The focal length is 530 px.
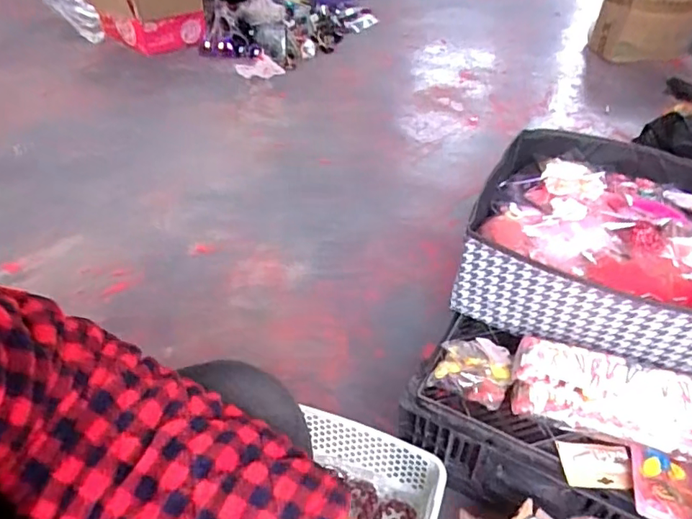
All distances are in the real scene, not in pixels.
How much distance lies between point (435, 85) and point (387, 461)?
57.95 inches

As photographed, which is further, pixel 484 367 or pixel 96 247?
pixel 96 247

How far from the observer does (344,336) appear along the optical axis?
1033 millimetres

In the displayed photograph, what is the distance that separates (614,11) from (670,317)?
67.93 inches

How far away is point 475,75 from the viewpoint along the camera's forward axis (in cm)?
191.4

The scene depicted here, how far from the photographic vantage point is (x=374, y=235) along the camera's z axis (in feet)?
4.300

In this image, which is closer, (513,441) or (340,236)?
(513,441)

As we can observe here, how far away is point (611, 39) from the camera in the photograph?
1.931 metres

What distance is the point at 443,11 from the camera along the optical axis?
251.5 cm

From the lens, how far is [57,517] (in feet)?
0.877

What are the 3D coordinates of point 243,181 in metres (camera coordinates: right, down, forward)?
(-0.277, -0.214, 1.480)

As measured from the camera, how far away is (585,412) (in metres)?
0.599

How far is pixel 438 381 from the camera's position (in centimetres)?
67.7

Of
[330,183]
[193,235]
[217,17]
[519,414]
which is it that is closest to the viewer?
[519,414]

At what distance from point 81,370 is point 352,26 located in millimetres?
2465

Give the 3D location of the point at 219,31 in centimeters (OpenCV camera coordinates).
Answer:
(-55.8, -102.3, 241.8)

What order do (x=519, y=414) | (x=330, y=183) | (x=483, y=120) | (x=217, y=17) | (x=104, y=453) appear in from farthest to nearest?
(x=217, y=17) → (x=483, y=120) → (x=330, y=183) → (x=519, y=414) → (x=104, y=453)

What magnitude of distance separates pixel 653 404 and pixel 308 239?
2.995ft

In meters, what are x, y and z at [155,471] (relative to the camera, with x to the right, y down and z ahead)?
(-0.092, 0.104, 0.270)

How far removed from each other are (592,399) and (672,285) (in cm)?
17.4

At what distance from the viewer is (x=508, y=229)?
2.279 feet

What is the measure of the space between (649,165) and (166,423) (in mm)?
848

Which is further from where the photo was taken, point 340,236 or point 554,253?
point 340,236
